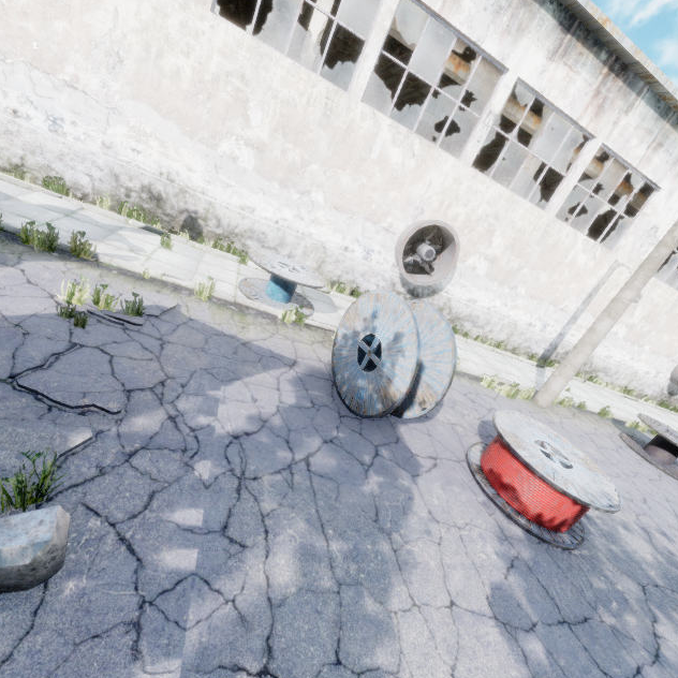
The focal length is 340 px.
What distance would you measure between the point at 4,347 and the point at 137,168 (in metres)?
7.26

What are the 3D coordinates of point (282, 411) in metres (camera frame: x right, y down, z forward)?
(-0.84, 1.07, 5.09)

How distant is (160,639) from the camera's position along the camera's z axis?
2.37 m

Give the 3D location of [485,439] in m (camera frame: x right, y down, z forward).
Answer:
(3.00, 2.06, 7.03)

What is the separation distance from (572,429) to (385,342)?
25.8ft

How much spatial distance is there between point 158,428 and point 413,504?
332 cm

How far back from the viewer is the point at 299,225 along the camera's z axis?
1090 cm

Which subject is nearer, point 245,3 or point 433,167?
point 433,167

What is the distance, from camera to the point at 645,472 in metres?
9.24

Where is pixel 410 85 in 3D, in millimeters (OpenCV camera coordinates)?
(4312, -15331, 20740)

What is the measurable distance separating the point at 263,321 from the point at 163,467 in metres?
4.35

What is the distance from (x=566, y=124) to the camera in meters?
16.4

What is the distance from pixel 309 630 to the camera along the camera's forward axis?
2.79m

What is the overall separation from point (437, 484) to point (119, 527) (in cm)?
403

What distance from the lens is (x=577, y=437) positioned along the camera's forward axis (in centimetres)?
945

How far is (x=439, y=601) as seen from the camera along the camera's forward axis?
3.49 metres

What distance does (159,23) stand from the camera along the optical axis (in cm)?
806

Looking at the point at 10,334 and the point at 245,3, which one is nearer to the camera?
the point at 10,334

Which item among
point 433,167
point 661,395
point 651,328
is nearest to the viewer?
point 433,167

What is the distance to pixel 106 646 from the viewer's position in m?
2.24

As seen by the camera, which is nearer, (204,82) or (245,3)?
(204,82)

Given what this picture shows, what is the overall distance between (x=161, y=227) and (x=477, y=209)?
404 inches

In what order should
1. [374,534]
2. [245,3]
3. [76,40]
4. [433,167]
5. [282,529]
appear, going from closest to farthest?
[282,529] < [374,534] < [76,40] < [433,167] < [245,3]
